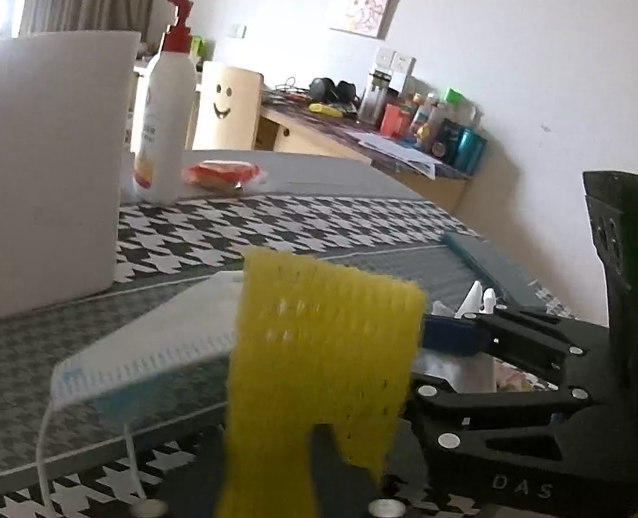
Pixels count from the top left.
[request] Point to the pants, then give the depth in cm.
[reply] pants not found
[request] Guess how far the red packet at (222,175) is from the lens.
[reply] ~39.4 cm
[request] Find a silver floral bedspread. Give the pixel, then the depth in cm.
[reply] silver floral bedspread not found
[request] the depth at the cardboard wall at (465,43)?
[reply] not found
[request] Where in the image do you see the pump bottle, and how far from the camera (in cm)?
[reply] (166,108), 29.6 cm
